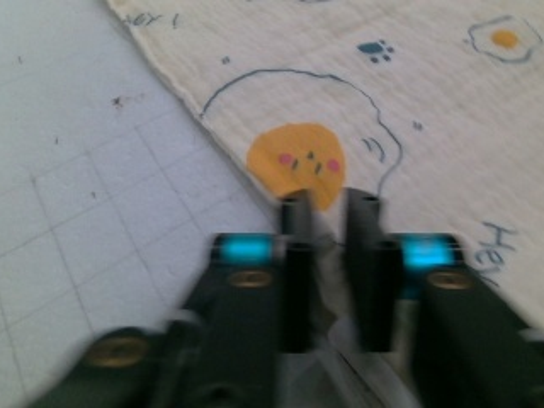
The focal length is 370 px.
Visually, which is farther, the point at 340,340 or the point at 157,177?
the point at 157,177

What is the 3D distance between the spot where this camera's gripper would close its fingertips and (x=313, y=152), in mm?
34

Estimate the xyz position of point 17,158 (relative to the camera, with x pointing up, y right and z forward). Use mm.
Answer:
(17, -95, 143)

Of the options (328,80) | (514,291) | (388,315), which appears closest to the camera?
(388,315)

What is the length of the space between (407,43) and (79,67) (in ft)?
0.480

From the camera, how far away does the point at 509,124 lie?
5.27 inches

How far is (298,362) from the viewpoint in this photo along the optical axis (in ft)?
0.286

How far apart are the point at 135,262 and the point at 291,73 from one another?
9.7 cm

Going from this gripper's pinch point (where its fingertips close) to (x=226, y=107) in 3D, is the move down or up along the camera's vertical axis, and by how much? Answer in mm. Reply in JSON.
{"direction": "up", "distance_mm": 46}

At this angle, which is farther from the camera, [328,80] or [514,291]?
[328,80]

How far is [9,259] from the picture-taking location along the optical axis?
121 mm

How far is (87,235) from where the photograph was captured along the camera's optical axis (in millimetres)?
124

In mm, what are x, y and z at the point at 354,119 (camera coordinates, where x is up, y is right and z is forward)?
(32, 32, 141)

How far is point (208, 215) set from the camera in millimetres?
124

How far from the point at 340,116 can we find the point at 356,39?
47mm

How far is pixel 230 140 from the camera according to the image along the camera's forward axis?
0.459 ft

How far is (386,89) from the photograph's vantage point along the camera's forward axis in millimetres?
148

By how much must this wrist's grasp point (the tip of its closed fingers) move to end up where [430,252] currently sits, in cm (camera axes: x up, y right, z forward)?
(-0.3, 1.8, -3.8)

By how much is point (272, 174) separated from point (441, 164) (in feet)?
0.196

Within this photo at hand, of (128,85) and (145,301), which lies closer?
(145,301)

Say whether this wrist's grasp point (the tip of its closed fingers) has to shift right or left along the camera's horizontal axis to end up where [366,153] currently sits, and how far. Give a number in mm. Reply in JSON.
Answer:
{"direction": "right", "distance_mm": 19}

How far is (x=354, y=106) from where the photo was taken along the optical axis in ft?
0.473

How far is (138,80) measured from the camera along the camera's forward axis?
6.32 inches

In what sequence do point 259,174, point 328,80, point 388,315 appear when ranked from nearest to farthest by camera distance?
1. point 388,315
2. point 259,174
3. point 328,80

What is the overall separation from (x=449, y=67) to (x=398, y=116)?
0.123 feet

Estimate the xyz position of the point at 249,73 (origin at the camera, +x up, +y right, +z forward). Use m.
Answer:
(0.055, -0.010, 0.158)
